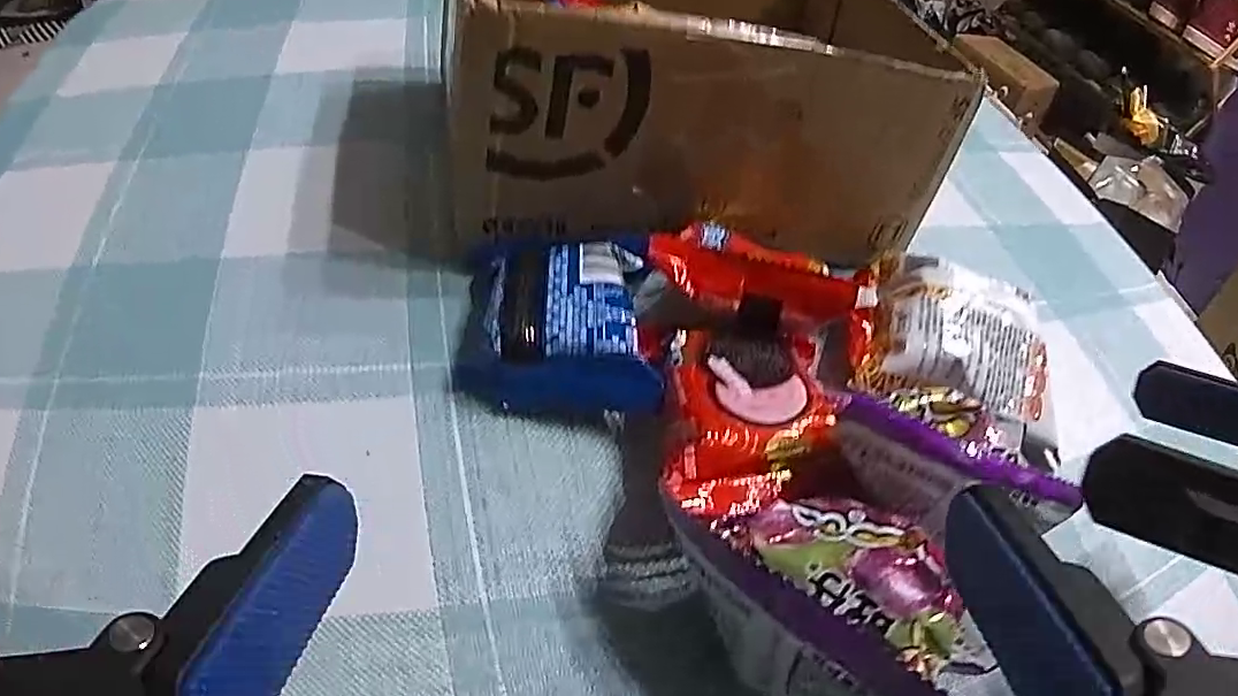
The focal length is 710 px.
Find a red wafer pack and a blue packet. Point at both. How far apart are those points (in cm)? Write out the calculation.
Red wafer pack: pixel (723, 270), depth ≈ 22.4 cm
Blue packet: pixel (550, 338), depth ≈ 21.3 cm
Offset across the image ≈ 5.7 cm
Depth offset = 22.4 - 21.3 = 1.1 cm
Straight-line distance = √(offset across the image² + depth offset²) = √(5.7² + 1.1²) = 5.8 cm
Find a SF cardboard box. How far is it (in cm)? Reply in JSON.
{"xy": [748, 84], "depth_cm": 23.2}
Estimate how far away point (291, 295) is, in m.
0.24
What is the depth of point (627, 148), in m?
0.24
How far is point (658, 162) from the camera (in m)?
0.25
